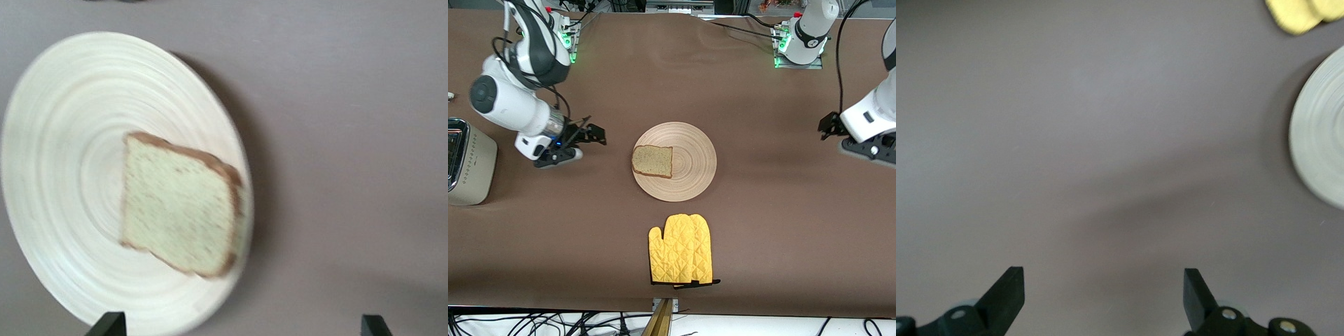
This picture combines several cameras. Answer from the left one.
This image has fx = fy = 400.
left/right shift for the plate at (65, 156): left by 21.0 centimetres
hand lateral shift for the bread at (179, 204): left by 7.0 centimetres
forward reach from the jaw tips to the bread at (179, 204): 19.0 centimetres
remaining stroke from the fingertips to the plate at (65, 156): 27.0 centimetres
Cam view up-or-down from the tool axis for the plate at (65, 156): up
